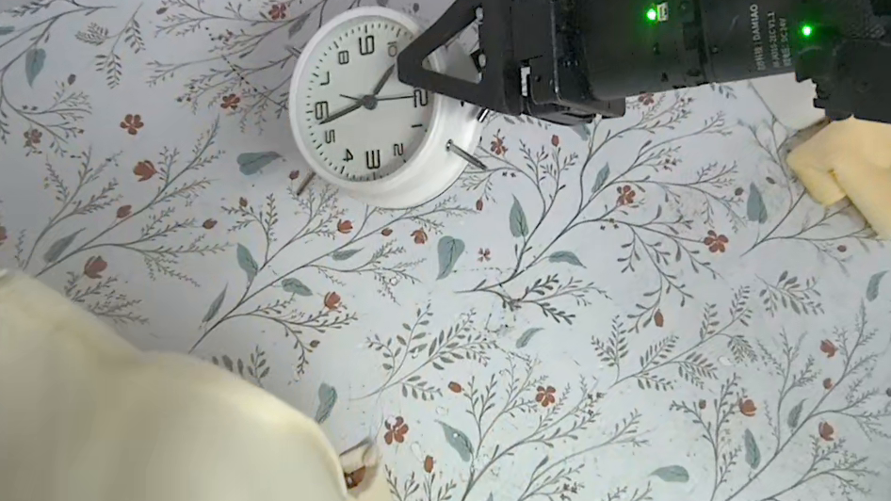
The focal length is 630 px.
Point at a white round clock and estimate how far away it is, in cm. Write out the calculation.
Position in the image: (386, 137)
Edge pixels: (319, 29), (431, 197)
Size in the image = sqrt((431 - 319)**2 + (197 - 29)**2) = 202 px
Real size ~ 11.6 cm
Distance = focal length * real size / size in the image = 630 * 11.6 / 202 = 36.2 cm
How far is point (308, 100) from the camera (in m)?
0.382
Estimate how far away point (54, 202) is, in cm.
44.3
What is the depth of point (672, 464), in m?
0.415
